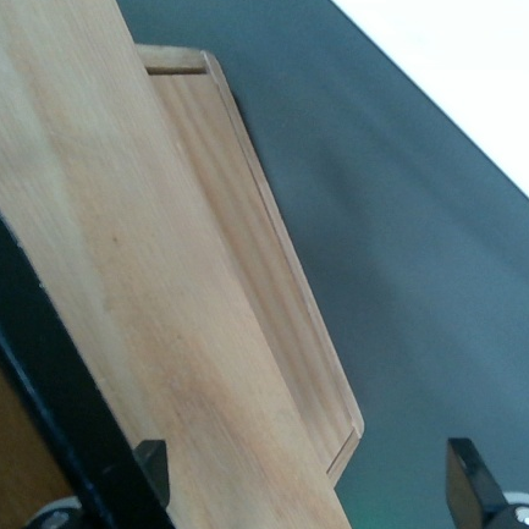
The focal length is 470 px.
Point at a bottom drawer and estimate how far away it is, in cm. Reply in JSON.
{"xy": [248, 248], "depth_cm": 33.6}
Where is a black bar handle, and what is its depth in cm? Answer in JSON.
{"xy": [47, 396], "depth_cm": 8.9}
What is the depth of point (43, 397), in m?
0.088
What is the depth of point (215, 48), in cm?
34.7
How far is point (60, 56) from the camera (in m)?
0.145
